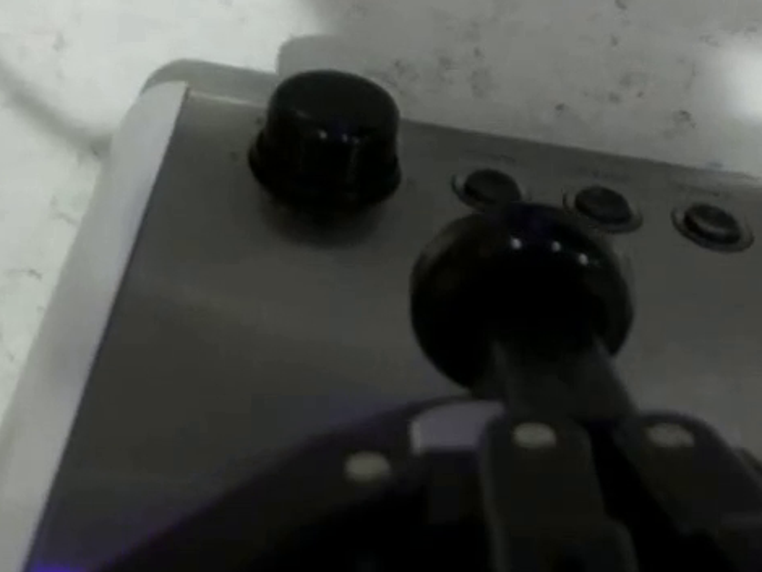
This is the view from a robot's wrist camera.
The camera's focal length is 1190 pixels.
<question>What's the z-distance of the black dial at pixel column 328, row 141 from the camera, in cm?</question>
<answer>22 cm</answer>
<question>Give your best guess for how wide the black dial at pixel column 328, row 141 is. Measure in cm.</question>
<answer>3 cm</answer>
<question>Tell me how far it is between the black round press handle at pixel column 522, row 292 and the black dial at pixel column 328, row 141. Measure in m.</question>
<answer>0.06 m</answer>
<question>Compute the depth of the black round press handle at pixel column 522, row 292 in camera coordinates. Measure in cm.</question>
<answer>17 cm</answer>
